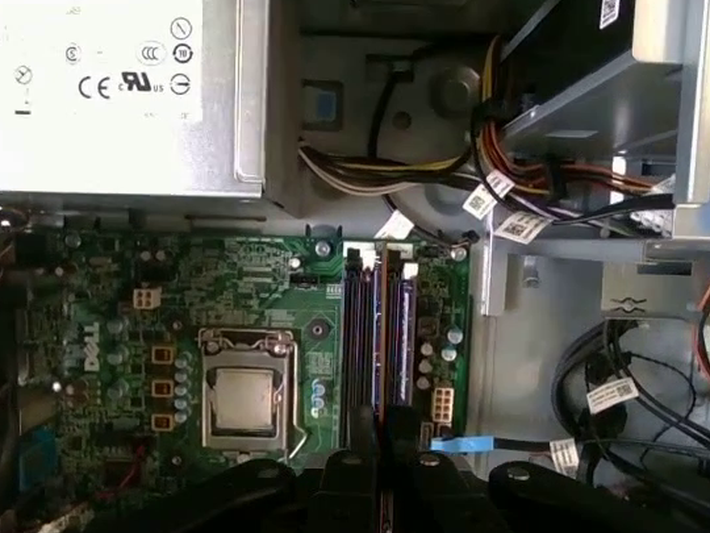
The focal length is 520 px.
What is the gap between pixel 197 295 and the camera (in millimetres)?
275

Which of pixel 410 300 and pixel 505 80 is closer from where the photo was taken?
pixel 505 80

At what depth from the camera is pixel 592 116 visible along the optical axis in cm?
19.1

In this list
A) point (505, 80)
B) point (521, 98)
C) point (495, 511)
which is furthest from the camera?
point (505, 80)

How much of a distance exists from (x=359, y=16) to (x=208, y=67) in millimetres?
152

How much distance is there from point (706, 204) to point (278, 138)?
11.9 cm

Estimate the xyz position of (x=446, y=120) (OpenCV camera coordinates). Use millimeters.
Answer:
(50, -79, 287)

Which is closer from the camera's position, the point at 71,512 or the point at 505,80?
the point at 505,80

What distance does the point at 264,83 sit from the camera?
132 millimetres

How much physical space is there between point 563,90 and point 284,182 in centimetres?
10.0

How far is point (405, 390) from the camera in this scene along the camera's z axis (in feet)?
0.894

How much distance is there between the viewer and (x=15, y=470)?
0.737ft

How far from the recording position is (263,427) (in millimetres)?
276

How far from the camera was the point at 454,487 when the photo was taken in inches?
4.15

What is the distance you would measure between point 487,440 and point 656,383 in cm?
11.3

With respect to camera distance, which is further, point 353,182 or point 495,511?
point 353,182

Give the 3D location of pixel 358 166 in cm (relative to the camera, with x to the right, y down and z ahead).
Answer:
(0.2, -5.2, 27.1)

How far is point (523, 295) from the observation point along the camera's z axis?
0.300 metres

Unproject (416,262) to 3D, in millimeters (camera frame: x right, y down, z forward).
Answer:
(33, -2, 280)

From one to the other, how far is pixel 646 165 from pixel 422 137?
12.3 centimetres

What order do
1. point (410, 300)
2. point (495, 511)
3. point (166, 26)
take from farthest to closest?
point (410, 300)
point (166, 26)
point (495, 511)

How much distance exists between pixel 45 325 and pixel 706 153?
0.297m

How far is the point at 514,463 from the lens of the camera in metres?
0.116
